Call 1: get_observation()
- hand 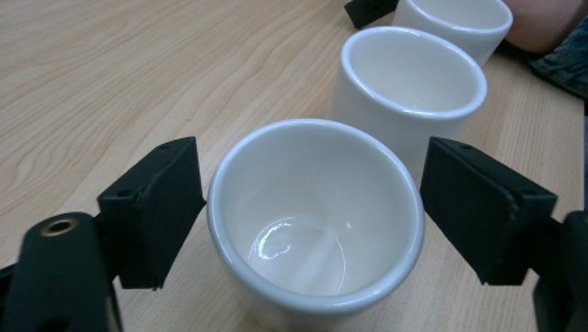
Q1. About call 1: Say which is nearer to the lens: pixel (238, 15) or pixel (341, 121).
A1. Pixel (341, 121) is closer.

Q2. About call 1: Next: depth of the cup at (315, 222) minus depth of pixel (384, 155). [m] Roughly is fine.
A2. The gap is 0.04 meters.

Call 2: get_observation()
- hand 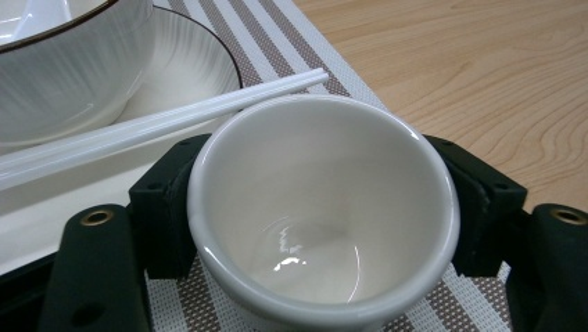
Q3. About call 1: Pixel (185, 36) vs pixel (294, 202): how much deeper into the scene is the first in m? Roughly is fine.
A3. Just about 0.11 meters.

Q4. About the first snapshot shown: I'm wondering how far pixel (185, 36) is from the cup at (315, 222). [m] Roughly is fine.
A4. About 0.20 meters apart.

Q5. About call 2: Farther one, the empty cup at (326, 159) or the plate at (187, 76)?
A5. I'd go with the plate.

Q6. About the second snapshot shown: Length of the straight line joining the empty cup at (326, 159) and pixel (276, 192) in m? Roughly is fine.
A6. roughly 0.02 meters

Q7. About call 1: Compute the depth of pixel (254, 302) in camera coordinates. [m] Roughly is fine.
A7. I'd estimate 0.08 meters.

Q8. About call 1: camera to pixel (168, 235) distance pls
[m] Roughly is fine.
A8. Roughly 0.08 meters.

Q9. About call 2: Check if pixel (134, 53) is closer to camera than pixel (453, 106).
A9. yes

